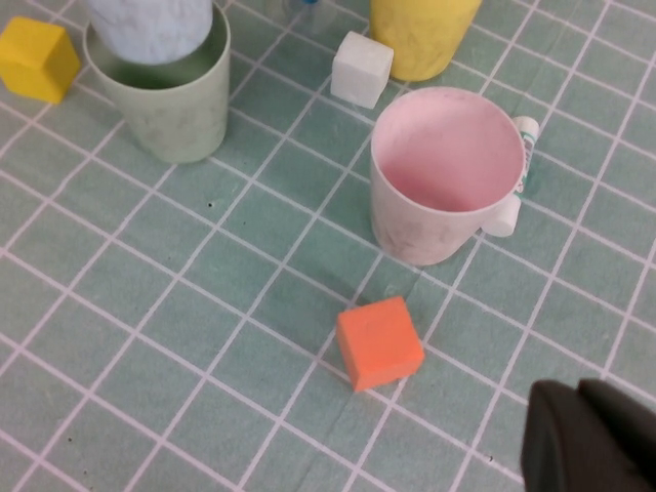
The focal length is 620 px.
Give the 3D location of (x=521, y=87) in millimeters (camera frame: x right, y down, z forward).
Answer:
(148, -124, 459)

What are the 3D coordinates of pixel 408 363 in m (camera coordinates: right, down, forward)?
(0.047, 0.057, 0.327)

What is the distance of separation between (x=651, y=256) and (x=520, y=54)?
0.179 m

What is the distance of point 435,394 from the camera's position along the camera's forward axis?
14.00 inches

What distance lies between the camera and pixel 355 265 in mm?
387

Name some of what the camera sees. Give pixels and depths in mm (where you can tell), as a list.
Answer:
- small white tube (524, 145)
- orange block (380, 342): 327 mm

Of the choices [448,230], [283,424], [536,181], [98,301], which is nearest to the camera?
[448,230]

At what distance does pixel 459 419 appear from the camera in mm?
351

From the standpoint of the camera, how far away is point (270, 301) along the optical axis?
14.69 inches

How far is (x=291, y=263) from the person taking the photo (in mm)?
385

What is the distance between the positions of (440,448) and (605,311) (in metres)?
0.138

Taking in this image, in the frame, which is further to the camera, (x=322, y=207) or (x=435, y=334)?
(x=322, y=207)

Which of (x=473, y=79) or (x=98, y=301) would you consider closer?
(x=98, y=301)

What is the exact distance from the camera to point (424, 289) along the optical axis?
0.383 meters

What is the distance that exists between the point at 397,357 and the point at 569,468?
0.243 metres

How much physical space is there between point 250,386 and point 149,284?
88 mm

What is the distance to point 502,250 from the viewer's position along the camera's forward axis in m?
0.399

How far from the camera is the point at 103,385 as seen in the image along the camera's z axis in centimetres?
34.7
